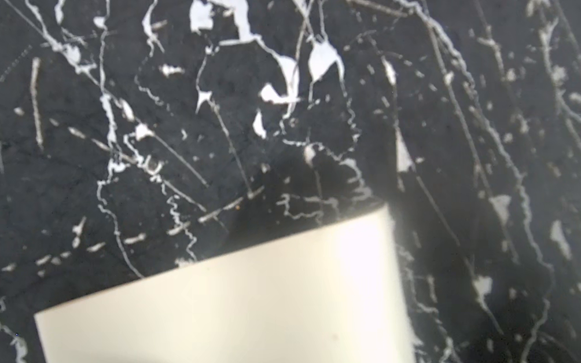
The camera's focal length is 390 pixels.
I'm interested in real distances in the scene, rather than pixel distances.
how far apart the spot at pixel (305, 197) and the spot at pixel (103, 183) Answer: approx. 52 millimetres
Where along the depth axis is the spot at pixel (305, 197), counting from the camera? Answer: approx. 106 millimetres
Which is nearer to the camera, would you say: the spot at pixel (460, 86) or the spot at pixel (5, 241)? Answer: the spot at pixel (5, 241)
Of the spot at pixel (120, 17) and the spot at pixel (402, 191), which has the smaller depth? Answer: the spot at pixel (120, 17)
Distance, the spot at pixel (473, 149) to the spot at pixel (120, 17)? Answer: approx. 101 millimetres
Camera distance of the spot at pixel (103, 183)? Answer: approx. 88 millimetres
From where this photo was taken, how far away is the spot at pixel (473, 149)? Answer: approx. 123 millimetres
